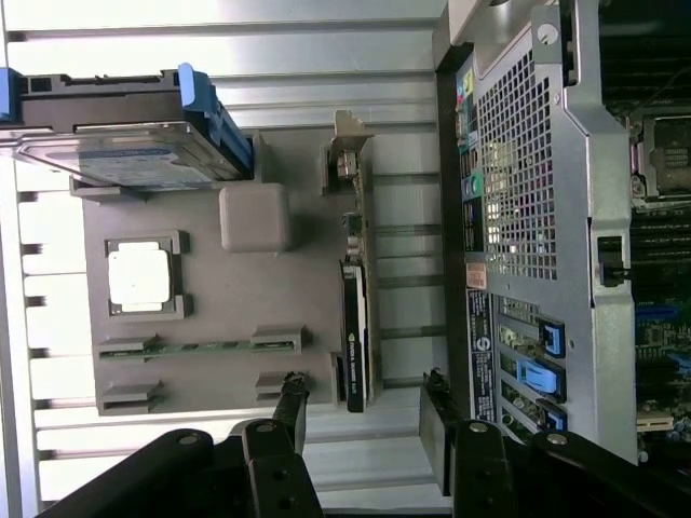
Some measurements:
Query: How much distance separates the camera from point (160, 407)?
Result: ~32.1 centimetres.
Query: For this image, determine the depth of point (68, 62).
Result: ~32.0 centimetres.
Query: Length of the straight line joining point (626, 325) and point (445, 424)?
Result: ~10.0 centimetres.
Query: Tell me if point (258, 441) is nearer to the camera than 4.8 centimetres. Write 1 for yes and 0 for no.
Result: 0
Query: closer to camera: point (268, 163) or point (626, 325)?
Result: Point (626, 325).
